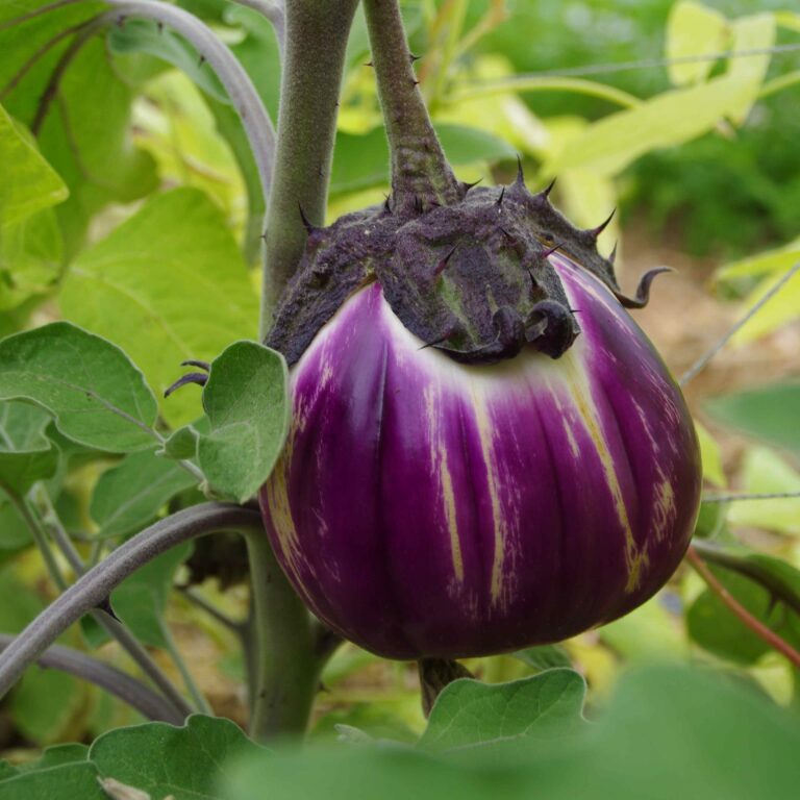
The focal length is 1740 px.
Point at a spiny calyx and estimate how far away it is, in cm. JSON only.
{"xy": [451, 275], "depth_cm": 38.7}
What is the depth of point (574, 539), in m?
0.381
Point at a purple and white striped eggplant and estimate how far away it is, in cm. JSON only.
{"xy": [477, 452], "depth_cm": 37.6}
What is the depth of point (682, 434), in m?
0.398
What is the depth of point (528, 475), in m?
0.377
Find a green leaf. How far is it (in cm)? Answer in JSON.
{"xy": [166, 291], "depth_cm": 57.4}
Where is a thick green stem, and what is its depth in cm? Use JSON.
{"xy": [280, 649], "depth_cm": 48.3}
